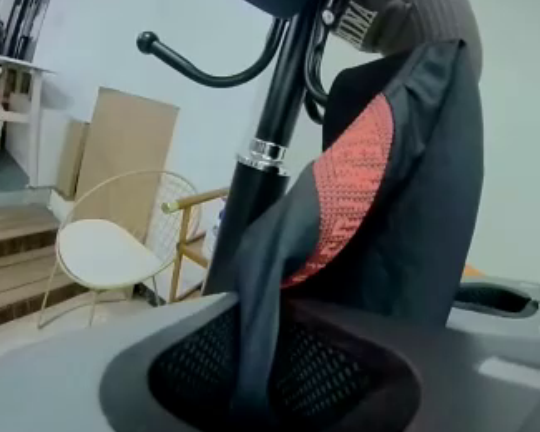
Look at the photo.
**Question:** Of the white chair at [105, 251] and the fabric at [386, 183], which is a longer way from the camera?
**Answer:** The white chair.

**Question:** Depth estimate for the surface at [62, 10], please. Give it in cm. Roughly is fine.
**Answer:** 118 cm.

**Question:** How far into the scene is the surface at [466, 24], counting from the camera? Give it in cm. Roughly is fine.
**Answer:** 12 cm.

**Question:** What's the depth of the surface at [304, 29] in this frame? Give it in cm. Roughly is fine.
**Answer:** 16 cm.

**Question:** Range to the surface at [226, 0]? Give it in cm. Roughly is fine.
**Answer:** 79 cm.

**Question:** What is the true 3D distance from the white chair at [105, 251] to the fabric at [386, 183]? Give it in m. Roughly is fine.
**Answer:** 0.95 m.

